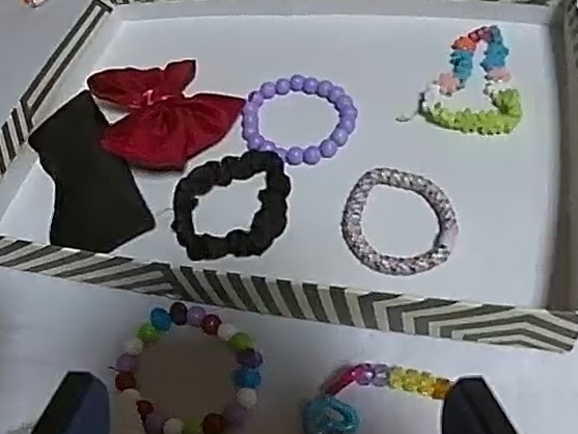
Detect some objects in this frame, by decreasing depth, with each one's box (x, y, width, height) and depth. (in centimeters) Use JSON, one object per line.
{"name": "red bow hair clip", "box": [88, 60, 156, 110], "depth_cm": 34.8}
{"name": "colorful beaded bracelet", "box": [419, 25, 104, 110], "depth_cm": 31.8}
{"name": "black scrunchie", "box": [172, 151, 119, 110], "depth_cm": 30.5}
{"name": "colorful beaded bracelet", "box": [341, 167, 118, 109], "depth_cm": 27.9}

